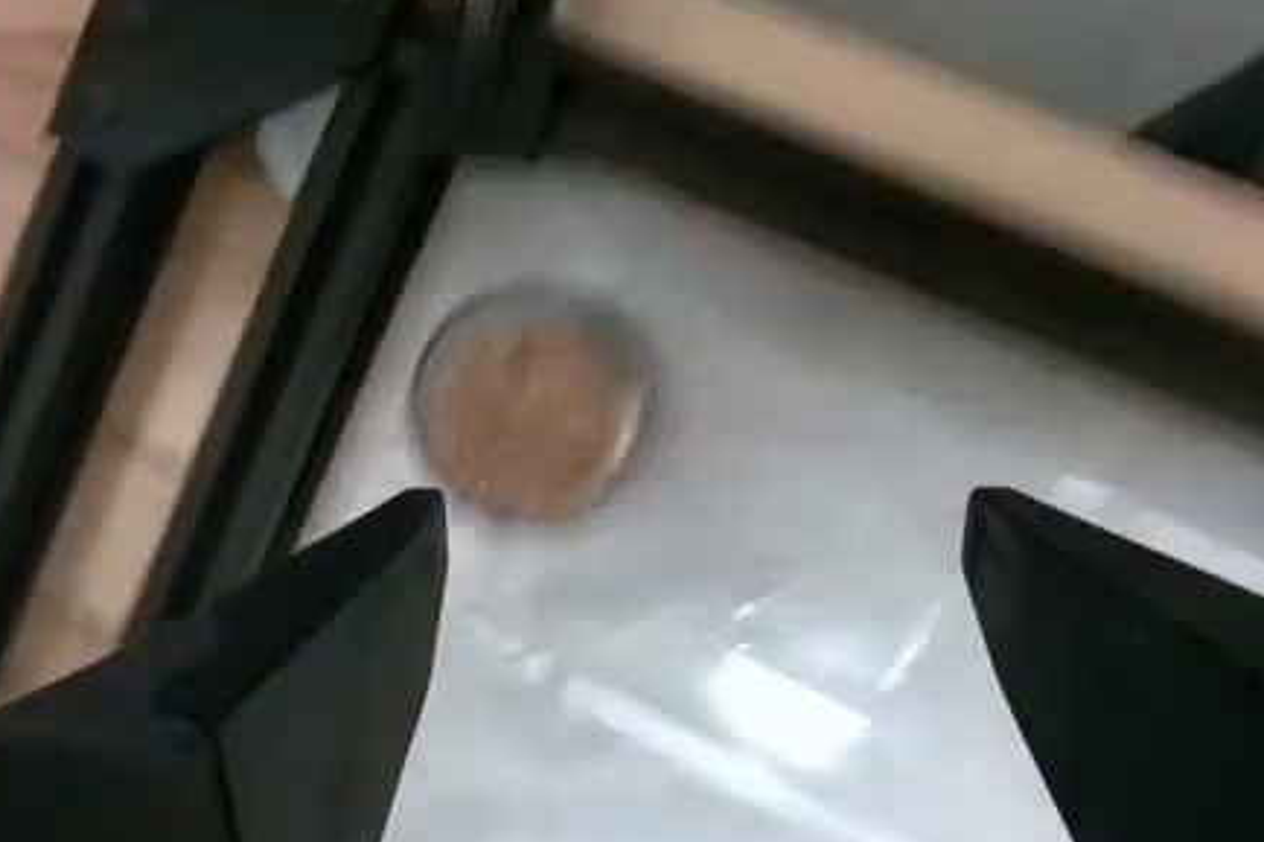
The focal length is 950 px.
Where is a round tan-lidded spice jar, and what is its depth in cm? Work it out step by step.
Location: (534, 380)
Opposite edges: (418, 370), (642, 434)
Size in pixels = √((642 − 418)² + (434 − 370)²) = 233 px
Actual size ≈ 3.5 cm
Depth = focal length × actual size ÷ size in pixels = 950 × 3.5 ÷ 233 = 14.3 cm
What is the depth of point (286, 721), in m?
0.07
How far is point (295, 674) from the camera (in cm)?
6.9
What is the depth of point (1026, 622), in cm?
9.2
